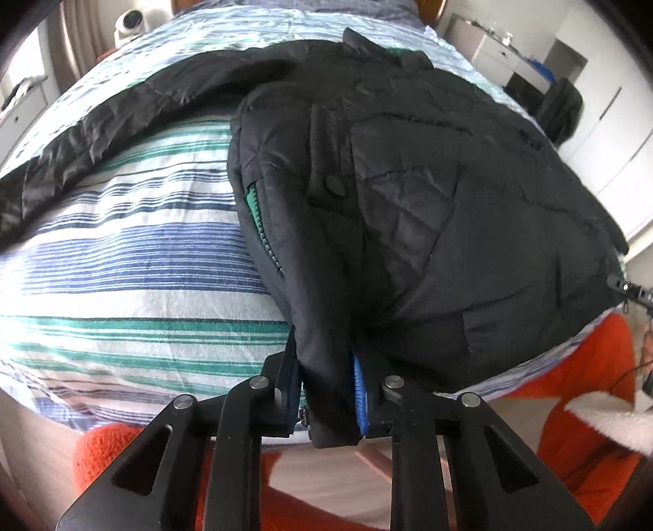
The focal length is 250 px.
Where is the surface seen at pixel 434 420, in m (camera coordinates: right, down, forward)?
(0.032, 0.044, 0.060)

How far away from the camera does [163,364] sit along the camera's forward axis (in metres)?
0.104

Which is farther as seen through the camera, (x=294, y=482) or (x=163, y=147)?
(x=294, y=482)

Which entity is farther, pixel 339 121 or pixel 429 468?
pixel 339 121

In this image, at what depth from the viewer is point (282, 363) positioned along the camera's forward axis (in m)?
0.084

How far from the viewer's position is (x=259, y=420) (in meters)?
0.064

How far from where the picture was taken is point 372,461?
47.9 centimetres

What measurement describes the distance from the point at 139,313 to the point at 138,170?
0.482 ft

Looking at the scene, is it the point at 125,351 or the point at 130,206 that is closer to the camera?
the point at 125,351

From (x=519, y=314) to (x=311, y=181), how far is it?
13.7 cm

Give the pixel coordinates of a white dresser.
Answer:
[490,49]

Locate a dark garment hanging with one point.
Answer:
(559, 110)

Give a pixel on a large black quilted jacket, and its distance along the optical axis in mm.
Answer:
[408, 196], 134 mm

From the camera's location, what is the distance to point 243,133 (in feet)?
0.493

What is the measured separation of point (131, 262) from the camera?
115 millimetres

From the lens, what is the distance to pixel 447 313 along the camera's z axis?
111mm

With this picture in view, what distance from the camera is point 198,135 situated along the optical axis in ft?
0.622

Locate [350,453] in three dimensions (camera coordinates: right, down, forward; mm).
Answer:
(68, 485, 546)

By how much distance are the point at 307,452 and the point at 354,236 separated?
0.639 metres

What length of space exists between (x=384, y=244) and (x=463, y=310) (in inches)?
2.07
